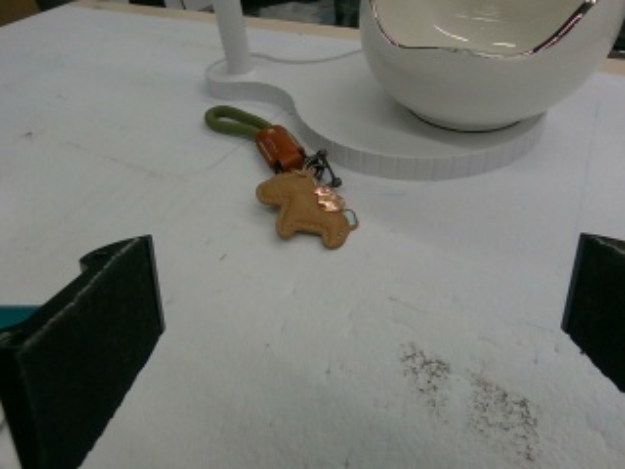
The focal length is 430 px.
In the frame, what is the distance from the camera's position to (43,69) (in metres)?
0.419

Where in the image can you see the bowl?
[491, 67]

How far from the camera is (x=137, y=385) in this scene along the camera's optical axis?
0.164 m

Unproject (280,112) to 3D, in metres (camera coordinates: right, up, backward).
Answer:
(-0.023, 0.089, -0.311)

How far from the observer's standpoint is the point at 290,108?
0.303 meters

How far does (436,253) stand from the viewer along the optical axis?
0.200 meters

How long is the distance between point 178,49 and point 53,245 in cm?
27.4

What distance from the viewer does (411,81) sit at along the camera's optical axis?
0.723 feet

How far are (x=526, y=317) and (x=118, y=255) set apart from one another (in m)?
0.156

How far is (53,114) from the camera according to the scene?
1.124 ft

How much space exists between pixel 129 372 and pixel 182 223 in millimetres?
158

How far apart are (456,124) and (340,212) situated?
0.284 feet

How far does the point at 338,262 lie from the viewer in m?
0.201

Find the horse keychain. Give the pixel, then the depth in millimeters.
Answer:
(299, 190), 225 millimeters

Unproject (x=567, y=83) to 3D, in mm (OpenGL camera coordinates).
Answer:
(124, 74, -204)

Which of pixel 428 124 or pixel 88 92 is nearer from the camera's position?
pixel 428 124

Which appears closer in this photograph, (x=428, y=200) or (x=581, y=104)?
(x=428, y=200)

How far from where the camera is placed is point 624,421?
139 millimetres
